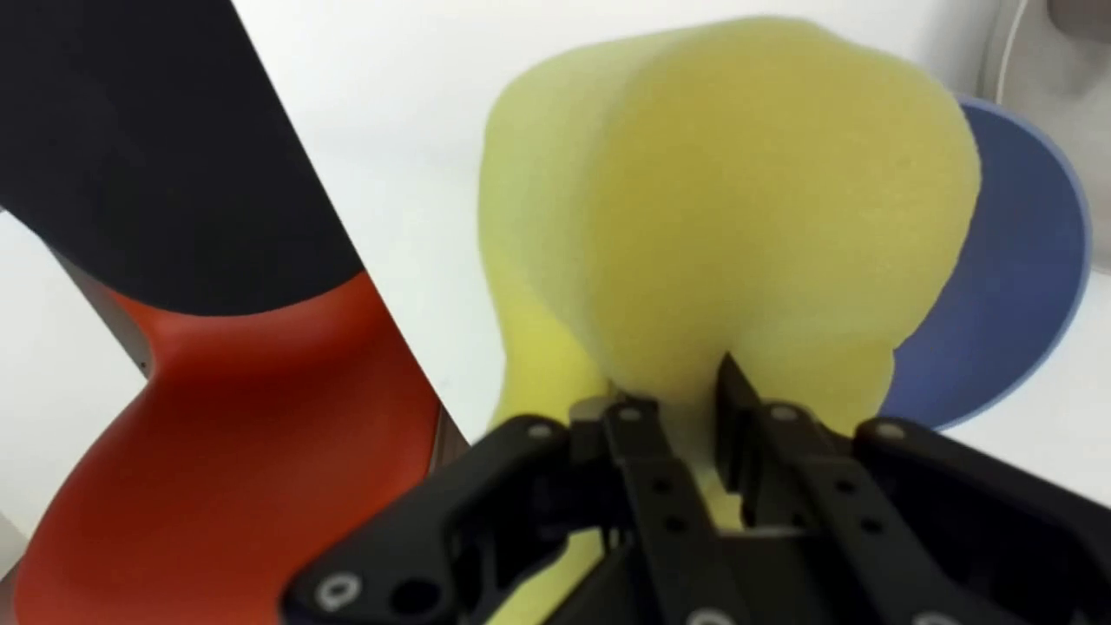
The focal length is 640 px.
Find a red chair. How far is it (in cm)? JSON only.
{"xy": [252, 459], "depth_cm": 59.1}
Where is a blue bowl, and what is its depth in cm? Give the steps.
Pixel: (1007, 278)
Edge pixels: (964, 421), (1038, 131)
Span in the image = √((1038 − 964)² + (421 − 131)²) = 299 px
Physical span ≈ 12.1 cm
Distance from the camera = focal length × physical span / span in the image = 640 × 12.1 / 299 = 25.9 cm
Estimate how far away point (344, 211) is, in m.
0.344
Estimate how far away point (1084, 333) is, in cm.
38.5
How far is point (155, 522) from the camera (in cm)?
53.8
